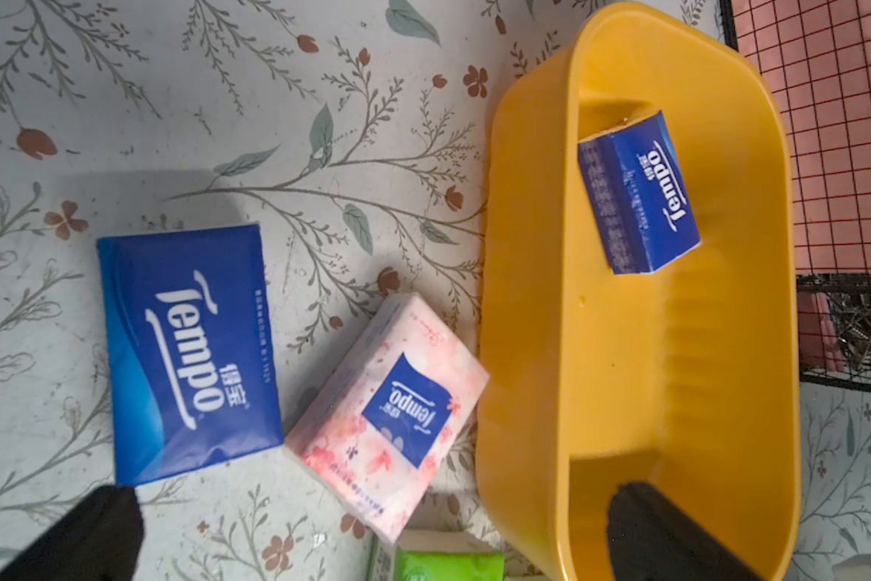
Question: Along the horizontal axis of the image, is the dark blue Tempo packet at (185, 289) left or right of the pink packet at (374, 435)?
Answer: left

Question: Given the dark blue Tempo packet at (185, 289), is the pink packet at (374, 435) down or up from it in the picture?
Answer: down

